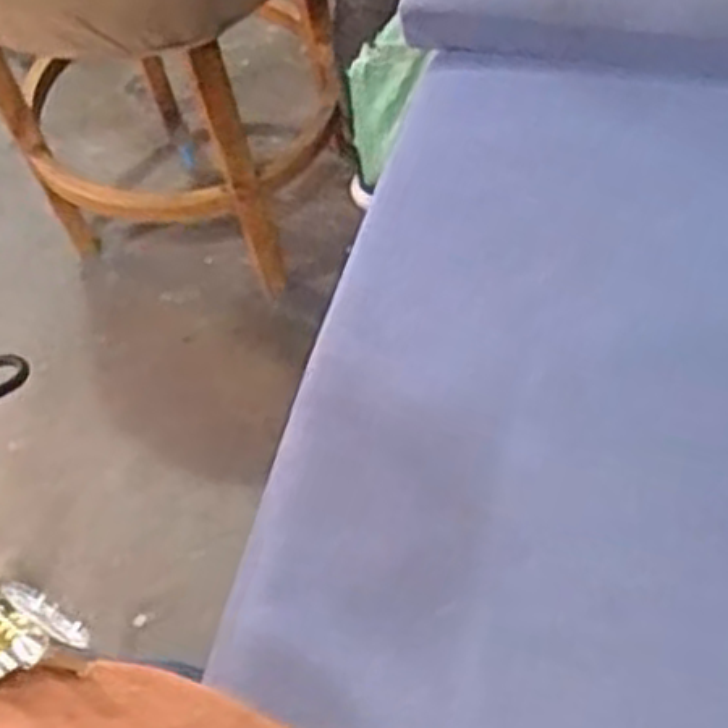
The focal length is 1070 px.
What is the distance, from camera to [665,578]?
53.3cm

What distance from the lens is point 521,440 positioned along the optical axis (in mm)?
601

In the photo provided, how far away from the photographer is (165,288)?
1.718 meters

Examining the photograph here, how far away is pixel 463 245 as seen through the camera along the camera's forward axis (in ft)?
2.309

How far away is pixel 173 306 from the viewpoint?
5.354ft

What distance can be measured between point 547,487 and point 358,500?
105mm

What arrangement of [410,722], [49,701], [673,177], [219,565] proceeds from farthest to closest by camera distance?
[219,565]
[673,177]
[410,722]
[49,701]

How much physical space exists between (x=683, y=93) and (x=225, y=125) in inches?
29.19

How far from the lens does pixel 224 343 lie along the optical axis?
1.579 meters

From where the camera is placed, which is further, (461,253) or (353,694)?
(461,253)

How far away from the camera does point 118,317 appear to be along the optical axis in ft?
5.406

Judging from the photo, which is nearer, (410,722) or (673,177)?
(410,722)

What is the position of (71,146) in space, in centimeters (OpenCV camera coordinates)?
(-46.8, -35.9, 185.5)

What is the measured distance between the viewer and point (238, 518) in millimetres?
1448

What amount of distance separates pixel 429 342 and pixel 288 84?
1402 mm

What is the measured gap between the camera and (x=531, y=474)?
0.583 meters

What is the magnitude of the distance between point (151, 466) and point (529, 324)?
0.952 meters

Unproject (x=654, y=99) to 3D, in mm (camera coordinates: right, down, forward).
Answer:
(203, -186, 722)

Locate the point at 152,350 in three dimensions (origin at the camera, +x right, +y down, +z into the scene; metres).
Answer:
(-0.291, -0.021, 1.593)

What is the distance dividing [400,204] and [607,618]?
321 millimetres

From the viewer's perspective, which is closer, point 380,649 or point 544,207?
point 380,649

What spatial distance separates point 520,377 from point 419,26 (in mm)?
298

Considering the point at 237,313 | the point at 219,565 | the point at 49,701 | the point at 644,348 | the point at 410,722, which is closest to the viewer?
the point at 49,701
